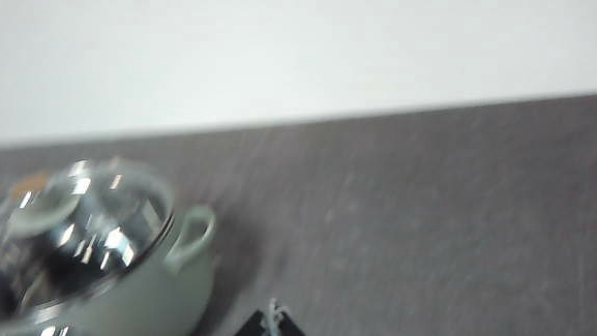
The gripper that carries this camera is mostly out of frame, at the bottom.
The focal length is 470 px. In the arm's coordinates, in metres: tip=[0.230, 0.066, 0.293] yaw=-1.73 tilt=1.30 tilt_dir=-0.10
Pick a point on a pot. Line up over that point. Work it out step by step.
Pot: pixel (90, 294)
Spot straight below the gripper: below the image
Offset right in the image: about -0.180 m
Offset up in the image: about 0.183 m
Image right, in the arm's axes = (cos(yaw), sin(yaw)) = (cos(-1.73), sin(-1.73)) = (-0.159, -0.987)
Image up, in the arm's axes = (-sin(yaw), cos(yaw)) = (0.987, -0.159)
Move = offset right * image right + offset up * image up = -0.180 * (-0.159, -0.987) + 0.183 * (0.987, -0.159) = (0.209, 0.149) m
New position = tip + move = (0.230, 0.066) + (0.209, 0.149) = (0.439, 0.215) m
Length of the move = sqrt(0.209^2 + 0.149^2) = 0.257 m
Lined up already (within 0.02 m)? 0.257 >= 0.02, so no
